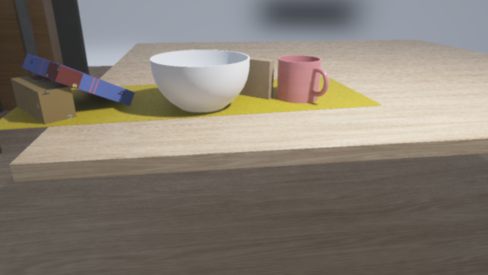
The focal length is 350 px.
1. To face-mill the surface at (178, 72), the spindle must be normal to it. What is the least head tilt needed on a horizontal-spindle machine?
2 degrees
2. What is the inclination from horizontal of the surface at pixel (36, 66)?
61 degrees
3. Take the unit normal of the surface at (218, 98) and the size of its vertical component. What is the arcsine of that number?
32 degrees
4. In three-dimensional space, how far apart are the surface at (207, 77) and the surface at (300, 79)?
20 cm
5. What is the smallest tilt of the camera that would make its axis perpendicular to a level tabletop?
68 degrees
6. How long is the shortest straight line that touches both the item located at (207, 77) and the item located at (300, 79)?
7 cm
